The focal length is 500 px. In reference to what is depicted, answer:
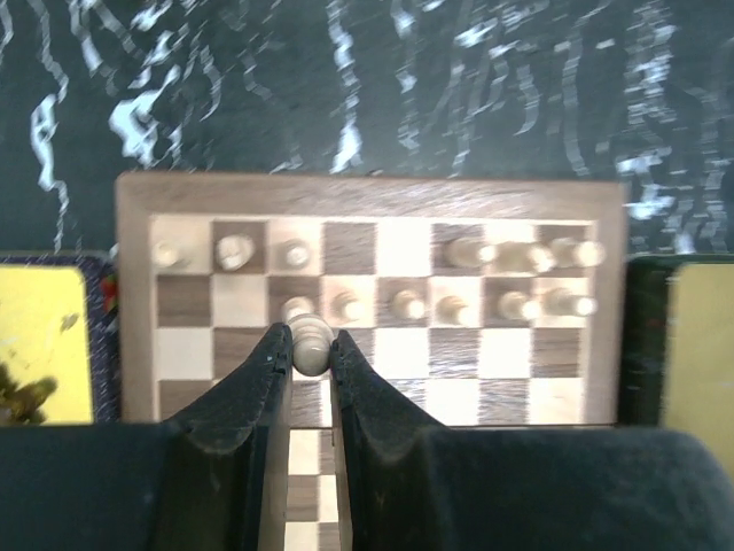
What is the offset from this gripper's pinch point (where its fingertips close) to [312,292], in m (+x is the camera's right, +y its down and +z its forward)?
(-0.014, -0.010, 0.128)

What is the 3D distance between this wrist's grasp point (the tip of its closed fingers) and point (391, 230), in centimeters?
14.2

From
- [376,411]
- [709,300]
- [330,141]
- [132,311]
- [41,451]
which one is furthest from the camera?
[709,300]

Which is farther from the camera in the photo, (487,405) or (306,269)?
(487,405)

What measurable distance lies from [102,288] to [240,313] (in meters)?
0.073

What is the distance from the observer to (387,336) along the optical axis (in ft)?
0.934

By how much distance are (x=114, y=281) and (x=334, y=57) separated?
18.1 cm

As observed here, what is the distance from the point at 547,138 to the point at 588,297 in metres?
0.099

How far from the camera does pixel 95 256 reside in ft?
0.888

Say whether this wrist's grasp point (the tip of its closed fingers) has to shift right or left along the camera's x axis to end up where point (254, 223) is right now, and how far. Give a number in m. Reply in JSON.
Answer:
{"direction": "left", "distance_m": 0.045}

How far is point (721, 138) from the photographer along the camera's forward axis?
0.329 metres

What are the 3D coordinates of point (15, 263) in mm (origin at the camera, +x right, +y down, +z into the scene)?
(-173, -6, 227)

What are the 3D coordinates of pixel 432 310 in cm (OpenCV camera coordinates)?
(3.7, 2.0, 28.7)

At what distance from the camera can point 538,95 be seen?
12.22 inches

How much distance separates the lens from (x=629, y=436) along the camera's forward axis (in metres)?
0.035

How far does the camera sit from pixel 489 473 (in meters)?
0.032

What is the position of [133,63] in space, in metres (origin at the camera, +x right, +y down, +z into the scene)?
(-0.135, -0.123, 0.275)

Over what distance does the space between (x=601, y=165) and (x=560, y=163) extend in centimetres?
2.7

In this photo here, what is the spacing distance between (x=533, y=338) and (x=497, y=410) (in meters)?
0.047

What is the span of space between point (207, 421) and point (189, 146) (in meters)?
0.243

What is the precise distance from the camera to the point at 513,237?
0.952 feet

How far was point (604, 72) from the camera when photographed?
1.033 ft

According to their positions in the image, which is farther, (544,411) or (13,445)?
(544,411)

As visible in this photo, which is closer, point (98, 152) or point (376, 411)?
point (376, 411)

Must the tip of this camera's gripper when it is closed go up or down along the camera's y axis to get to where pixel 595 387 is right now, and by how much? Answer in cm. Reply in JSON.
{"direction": "down", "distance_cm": 4.7}

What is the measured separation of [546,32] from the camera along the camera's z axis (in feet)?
1.009

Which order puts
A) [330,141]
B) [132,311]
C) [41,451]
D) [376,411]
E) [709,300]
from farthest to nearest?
1. [709,300]
2. [330,141]
3. [132,311]
4. [376,411]
5. [41,451]
